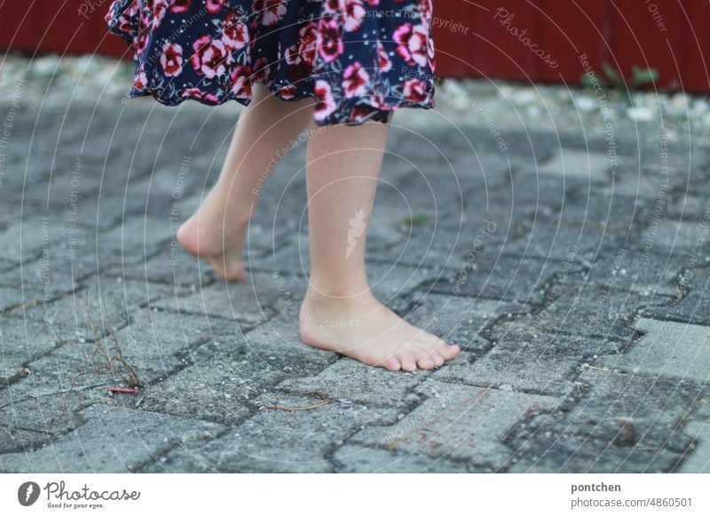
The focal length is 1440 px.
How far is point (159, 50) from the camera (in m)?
1.59
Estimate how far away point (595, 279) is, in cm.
183.9
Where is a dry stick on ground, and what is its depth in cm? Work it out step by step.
Position in the image: (120, 354)
Edges: (103, 301), (136, 386)
Apparent size = √((136 − 103)² + (386 − 301)²) = 91 px
Real size ≈ 10.0 cm
Distance from the camera = focal length × real size / apparent size = 1440 × 10.0 / 91 = 158.2 cm
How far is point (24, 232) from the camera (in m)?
2.10
